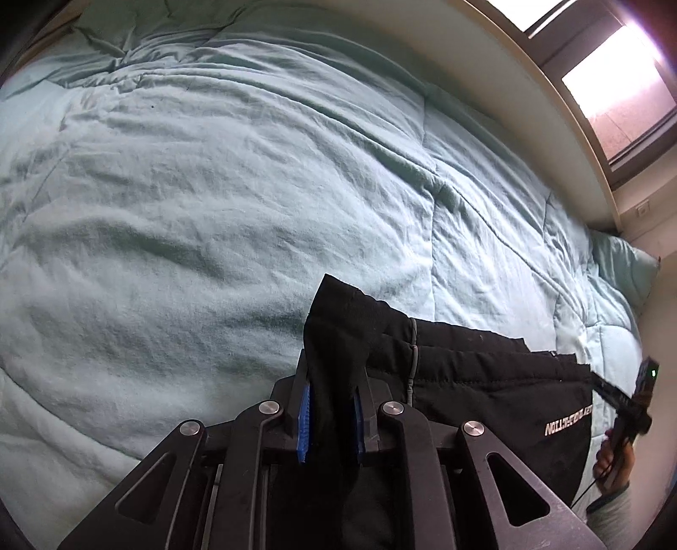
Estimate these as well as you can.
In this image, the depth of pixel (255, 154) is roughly 17.1cm.
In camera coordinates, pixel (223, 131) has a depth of 16.5cm.
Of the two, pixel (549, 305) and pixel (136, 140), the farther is pixel (549, 305).
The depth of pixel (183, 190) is 14.0cm.
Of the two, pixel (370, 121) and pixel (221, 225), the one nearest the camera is pixel (221, 225).
